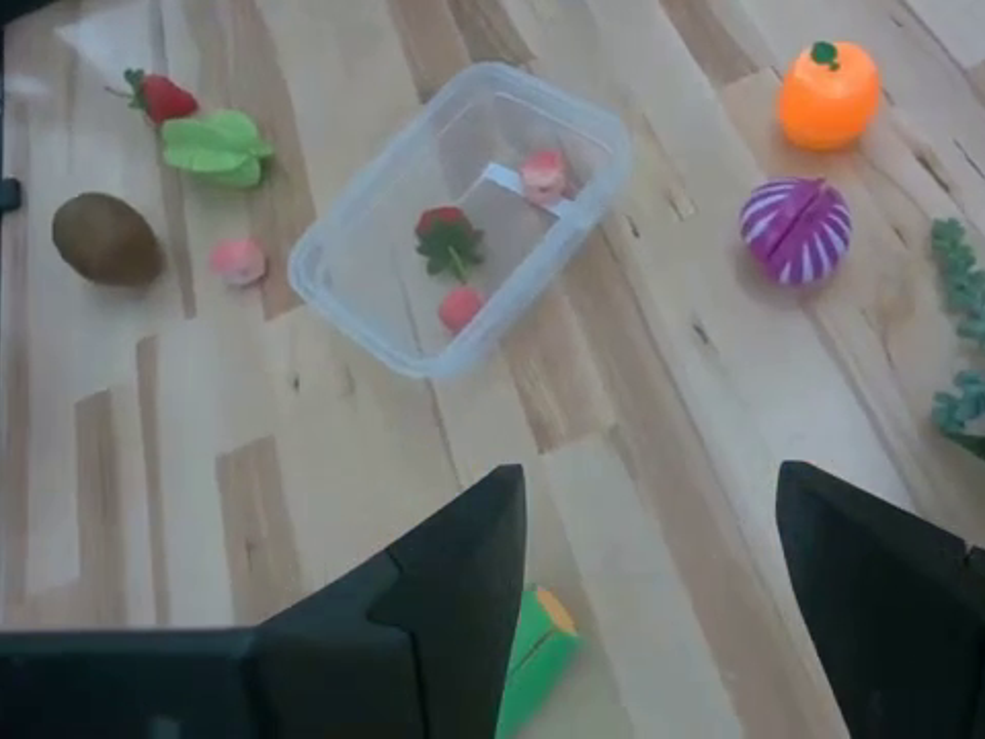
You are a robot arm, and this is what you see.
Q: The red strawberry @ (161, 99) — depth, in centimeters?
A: 46.5 centimeters.
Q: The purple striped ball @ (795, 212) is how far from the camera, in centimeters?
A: 31.8 centimeters.
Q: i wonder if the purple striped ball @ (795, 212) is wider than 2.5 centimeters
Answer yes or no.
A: Yes.
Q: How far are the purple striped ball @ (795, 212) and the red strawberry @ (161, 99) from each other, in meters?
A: 0.441 meters.
